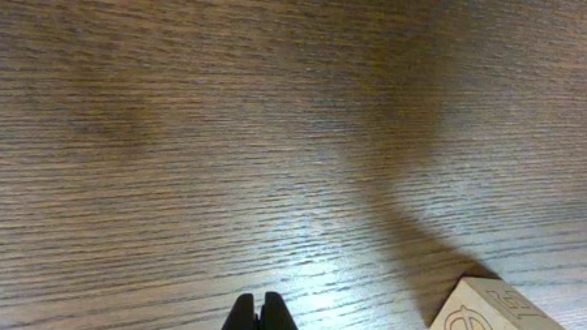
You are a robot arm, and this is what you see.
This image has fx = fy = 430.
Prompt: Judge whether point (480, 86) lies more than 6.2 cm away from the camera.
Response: Yep.

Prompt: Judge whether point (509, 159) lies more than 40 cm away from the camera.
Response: Nope.

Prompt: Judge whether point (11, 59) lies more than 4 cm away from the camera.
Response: Yep.

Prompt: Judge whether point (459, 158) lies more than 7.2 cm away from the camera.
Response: Yep.

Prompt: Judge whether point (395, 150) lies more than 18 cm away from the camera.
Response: Nope.

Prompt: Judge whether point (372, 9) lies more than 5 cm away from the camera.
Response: Yep.

